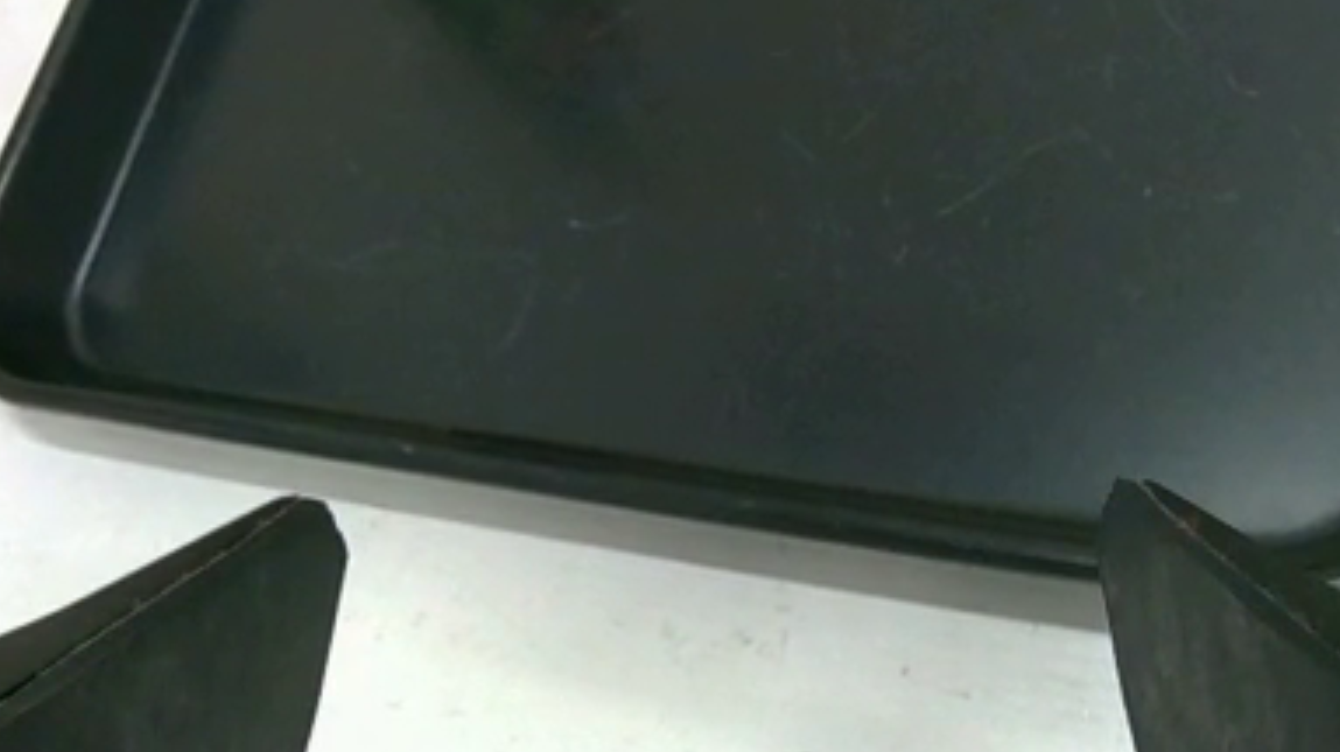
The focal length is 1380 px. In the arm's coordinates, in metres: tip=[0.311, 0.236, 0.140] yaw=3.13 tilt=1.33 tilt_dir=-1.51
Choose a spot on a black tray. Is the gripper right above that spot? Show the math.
Black tray: pixel (946, 89)
Going straight down, the gripper lands at: (934, 717)
Error right in the image ≈ 0.012 m
Error up in the image ≈ 0.131 m
Image right, in the arm's axes = (cos(yaw), sin(yaw)) = (cos(3.13), sin(3.13)) = (-1.000, 0.012)
Image up, in the arm's axes = (-sin(yaw), cos(yaw)) = (-0.012, -1.000)
Move = error right · image right + error up · image up = 0.012 · (-1.000, 0.012) + 0.131 · (-0.012, -1.000) = (-0.014, -0.131) m
Target = tip + move = (0.311, 0.236) + (-0.014, -0.131) = (0.297, 0.105) m
Distance to move = √((-0.014)² + (-0.131)²) = 0.132 m
Lined up (within 0.02 m)? 0.132 ≥ 0.02, so no
